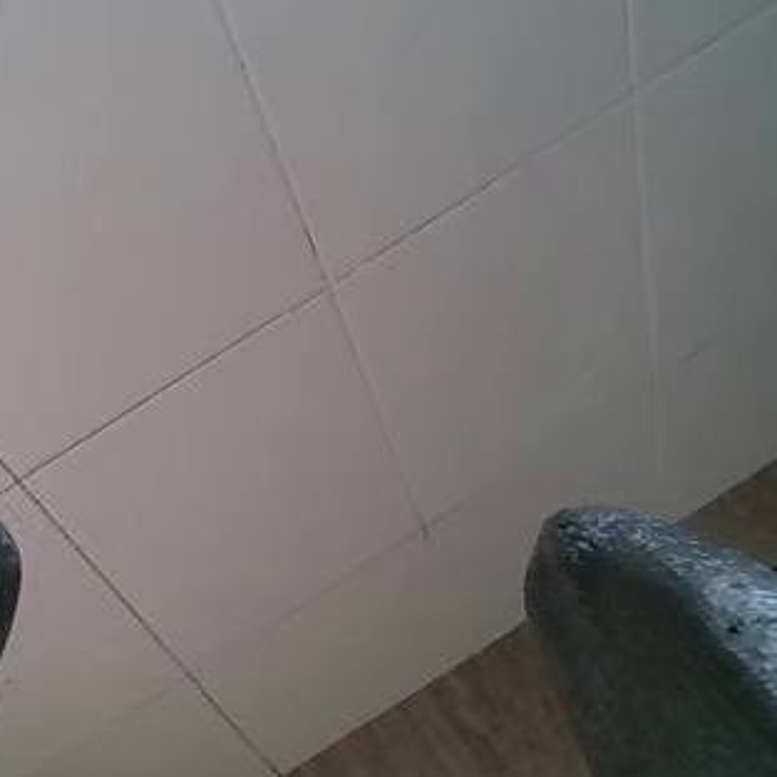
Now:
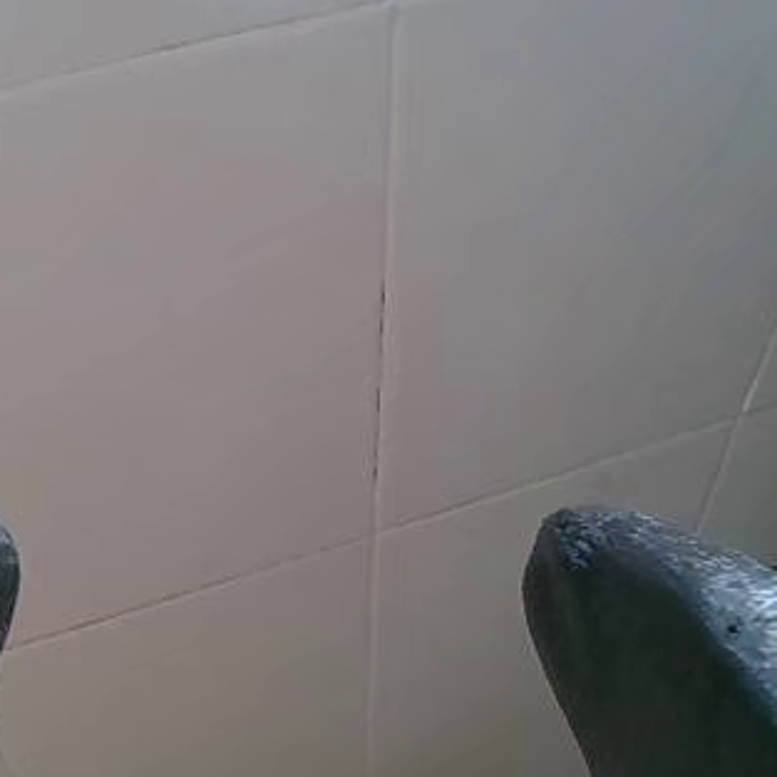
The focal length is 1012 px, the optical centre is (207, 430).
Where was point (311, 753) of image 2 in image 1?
[604, 354]
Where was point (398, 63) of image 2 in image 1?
out of view
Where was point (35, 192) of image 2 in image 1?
out of view
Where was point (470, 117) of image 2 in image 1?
out of view
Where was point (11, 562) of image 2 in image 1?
on the gripper
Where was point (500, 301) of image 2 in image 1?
out of view
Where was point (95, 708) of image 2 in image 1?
[430, 319]
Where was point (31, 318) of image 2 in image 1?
out of view
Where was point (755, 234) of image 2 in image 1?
out of view
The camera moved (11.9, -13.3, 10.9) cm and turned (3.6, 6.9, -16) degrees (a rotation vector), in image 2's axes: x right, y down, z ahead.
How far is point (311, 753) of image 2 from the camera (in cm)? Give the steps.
Match in image 1: (604, 354)
Lens distortion: small
With the camera's turn undone = (604, 354) rotated by (-3.6, -6.9, 16) degrees = (467, 510)
Parallax in y = 510 - 753 = -243 px
Pixels from centre = 510 - 430 = 80 px
Depth = (focal length × move down - pixels from centre × move ahead) / parallax = (1012 × (-13.3) - 80 × 10.9) / (-243) = (-13459.6 - 872) / (-243) = -14331.6 / (-243) = 59.0 cm
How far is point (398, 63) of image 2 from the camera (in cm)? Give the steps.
Match in image 1: out of view, so can't triangulate
Depth ≈ 29.4 cm
